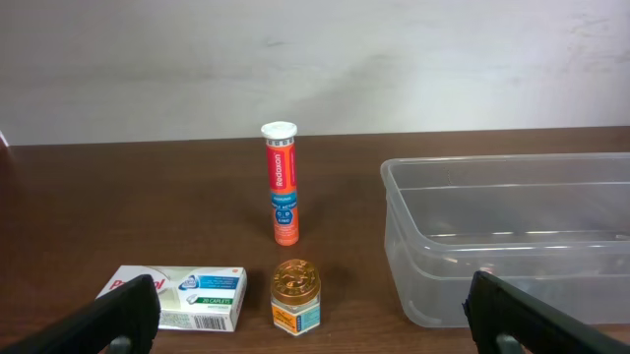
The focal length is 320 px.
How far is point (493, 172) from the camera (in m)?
0.324
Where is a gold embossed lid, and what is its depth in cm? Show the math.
Location: (296, 285)
Endpoints: (272, 282), (319, 282)
Span in pixels = 319 - 272 = 47 px
Physical span ≈ 3.7 cm
Distance from the camera = focal length × physical span / span in pixels = 320 × 3.7 / 47 = 25.2 cm
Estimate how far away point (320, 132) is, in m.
0.626
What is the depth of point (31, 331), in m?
0.267
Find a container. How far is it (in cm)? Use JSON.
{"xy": [279, 131], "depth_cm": 29.0}
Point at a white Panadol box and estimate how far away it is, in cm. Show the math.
Location: (200, 291)
Endpoints: (171, 329), (172, 267)
Span in pixels = √((172 - 171)² + (329 - 267)²) = 62 px
Physical span ≈ 5.3 cm
Distance from the camera = focal length × physical span / span in pixels = 320 × 5.3 / 62 = 27.4 cm
